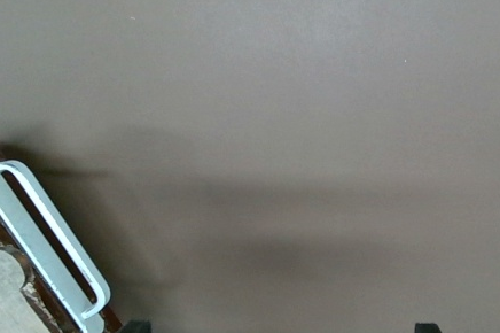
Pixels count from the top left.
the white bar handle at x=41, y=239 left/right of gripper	left
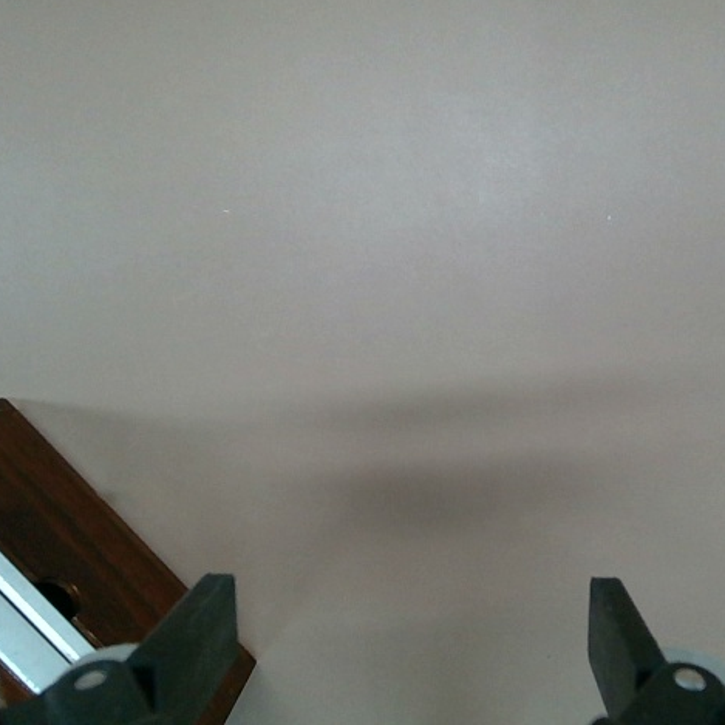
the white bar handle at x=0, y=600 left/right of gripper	left
